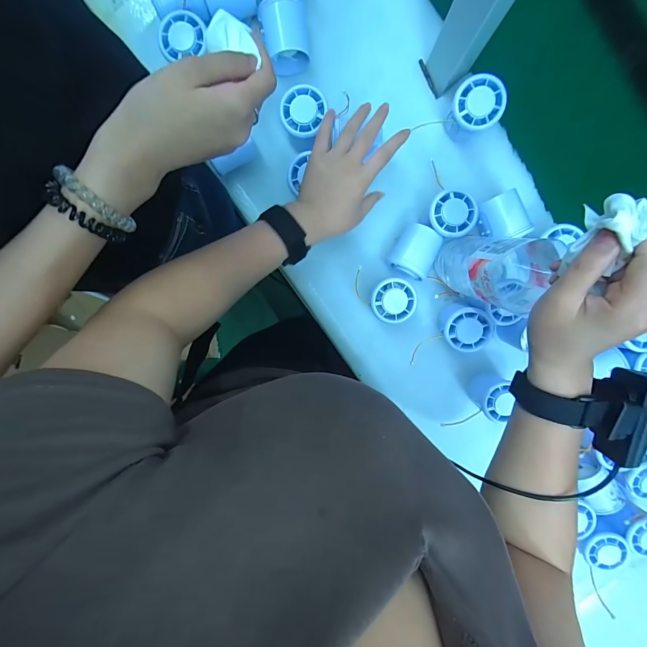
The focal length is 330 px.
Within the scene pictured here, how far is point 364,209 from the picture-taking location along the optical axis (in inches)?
14.69

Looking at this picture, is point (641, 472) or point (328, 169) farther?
point (641, 472)

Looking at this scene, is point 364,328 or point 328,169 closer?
point 328,169

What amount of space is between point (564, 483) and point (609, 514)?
11.45 inches

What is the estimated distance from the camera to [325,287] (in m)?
0.461

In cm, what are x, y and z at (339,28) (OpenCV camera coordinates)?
(2.1, -37.5, 41.3)

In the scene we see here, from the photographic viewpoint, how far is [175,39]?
37.2cm

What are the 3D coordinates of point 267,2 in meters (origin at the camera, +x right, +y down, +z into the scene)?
(-0.064, -0.367, 0.373)

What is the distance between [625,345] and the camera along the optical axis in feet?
1.306

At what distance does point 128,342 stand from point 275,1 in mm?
413

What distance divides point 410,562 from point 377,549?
1.9 centimetres

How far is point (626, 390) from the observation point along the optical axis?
9.32 inches

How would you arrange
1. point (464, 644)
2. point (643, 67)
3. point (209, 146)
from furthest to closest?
point (643, 67), point (209, 146), point (464, 644)

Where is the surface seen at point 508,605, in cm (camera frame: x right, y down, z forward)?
(10.1, 15.4, 17.8)

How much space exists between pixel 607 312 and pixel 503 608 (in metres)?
0.176

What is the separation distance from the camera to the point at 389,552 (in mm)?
142

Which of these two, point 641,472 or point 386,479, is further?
point 641,472

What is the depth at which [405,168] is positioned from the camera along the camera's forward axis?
0.416m

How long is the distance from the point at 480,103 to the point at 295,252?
27.1 cm

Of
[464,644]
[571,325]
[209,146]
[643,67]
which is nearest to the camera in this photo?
[464,644]

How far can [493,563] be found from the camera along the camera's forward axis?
0.190m

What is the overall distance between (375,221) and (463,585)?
0.386 m

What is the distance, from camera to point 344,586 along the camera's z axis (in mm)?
121
